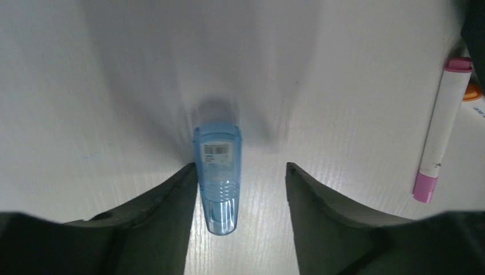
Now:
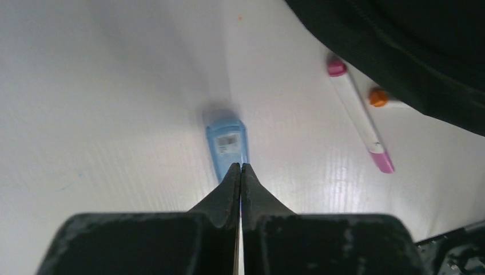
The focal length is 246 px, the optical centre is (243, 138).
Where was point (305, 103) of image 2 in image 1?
[376, 104]
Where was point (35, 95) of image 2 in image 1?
[79, 33]
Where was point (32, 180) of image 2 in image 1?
[51, 142]
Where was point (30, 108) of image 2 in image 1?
[69, 50]
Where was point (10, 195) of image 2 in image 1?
[20, 155]
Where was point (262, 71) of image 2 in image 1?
[345, 58]
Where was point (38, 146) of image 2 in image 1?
[67, 101]
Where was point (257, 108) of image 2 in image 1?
[327, 100]
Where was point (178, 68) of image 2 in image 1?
[258, 34]
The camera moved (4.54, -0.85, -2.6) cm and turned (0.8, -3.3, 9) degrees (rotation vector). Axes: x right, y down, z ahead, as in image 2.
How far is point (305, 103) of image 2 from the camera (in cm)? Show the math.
Match in image 1: (376, 104)
Lens distortion: small
With the camera's turn undone = (376, 104) rotated by (-0.8, 3.3, -9) degrees = (387, 84)
Disparity in x = 387 - 305 = 82 px
Pixels from centre = 387 - 243 = 144 px
Depth = (focal length · move right - pixels from centre · move ahead) / disparity = (246 · 4.54 - 144 · (-2.6)) / 82 = (1116.84 - (-374.4)) / 82 = 1491.24 / 82 = 18.2 cm
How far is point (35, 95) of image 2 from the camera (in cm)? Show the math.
Match in image 1: (79, 33)
Lens distortion: small
With the camera's turn undone = (79, 33) rotated by (-0.8, 3.3, -9) degrees = (86, 65)
Disparity in x = 86 - 35 = 51 px
Pixels from centre = 86 - 243 = -157 px
Depth = (focal length · move right - pixels from centre · move ahead) / disparity = (246 · 4.54 - (-157) · (-2.6)) / 51 = (1116.84 - 408.2) / 51 = 708.64 / 51 = 13.9 cm
